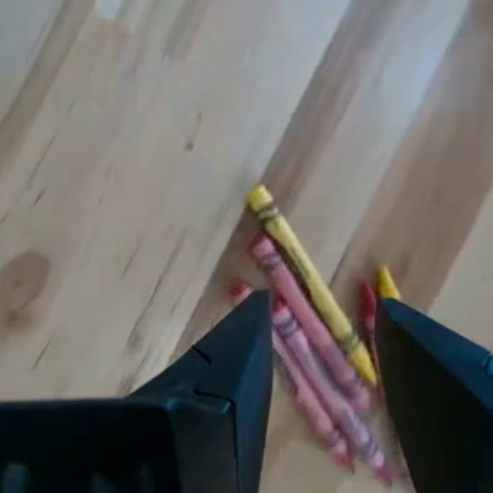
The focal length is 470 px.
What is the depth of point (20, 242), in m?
0.18
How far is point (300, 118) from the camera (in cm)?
18.8
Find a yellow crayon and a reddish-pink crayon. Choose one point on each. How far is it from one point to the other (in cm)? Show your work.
Yellow crayon: pixel (261, 203), depth ≈ 18.5 cm
Reddish-pink crayon: pixel (264, 252), depth ≈ 18.8 cm
Difference in the image plane ≈ 1.9 cm
Depth difference = 18.8 - 18.5 = 0.3 cm
Distance = sqrt(difference in the image plane^2 + depth difference^2) = sqrt(1.9^2 + 0.3^2) = 1.9 cm
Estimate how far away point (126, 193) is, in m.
0.18
